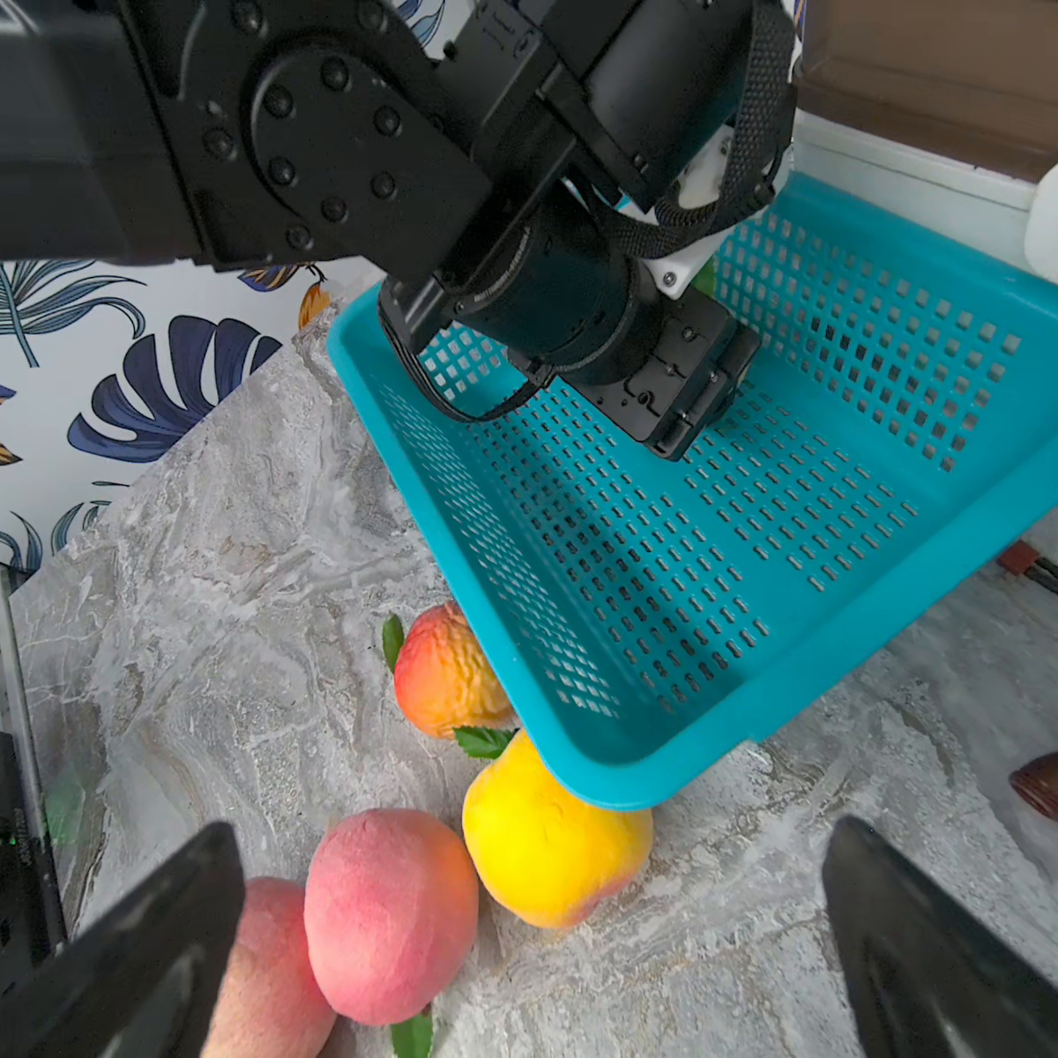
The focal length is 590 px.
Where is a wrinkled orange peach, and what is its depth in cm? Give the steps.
Pixel: (450, 692)
Edges: (413, 626), (466, 726)
Span in pixels = √((466 − 413)² + (726 − 626)²) = 113 px
Actual span ≈ 5.4 cm
Depth = focal length × actual span / span in pixels = 590 × 5.4 / 113 = 28.2 cm
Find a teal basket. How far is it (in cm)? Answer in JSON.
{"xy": [674, 597], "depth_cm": 33.4}
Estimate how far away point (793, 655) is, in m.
0.201
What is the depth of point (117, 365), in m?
0.578
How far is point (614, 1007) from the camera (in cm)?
25.6
